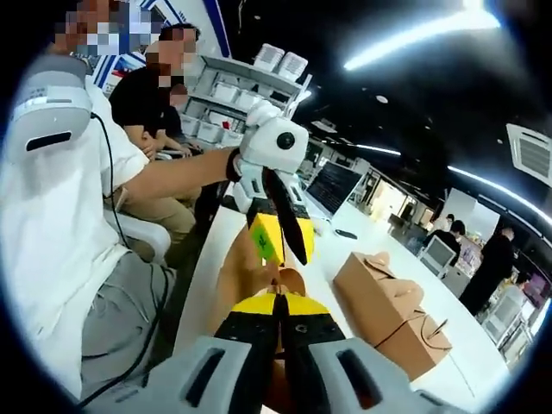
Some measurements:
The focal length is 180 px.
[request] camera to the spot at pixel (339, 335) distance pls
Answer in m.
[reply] 0.061 m
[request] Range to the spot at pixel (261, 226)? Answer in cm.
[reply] 16.0 cm
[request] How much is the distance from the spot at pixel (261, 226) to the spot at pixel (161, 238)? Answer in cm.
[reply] 34.6 cm
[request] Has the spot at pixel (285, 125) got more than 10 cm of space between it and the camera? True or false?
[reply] true
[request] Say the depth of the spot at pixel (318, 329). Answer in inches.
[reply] 2.6 in
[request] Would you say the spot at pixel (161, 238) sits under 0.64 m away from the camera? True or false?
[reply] true
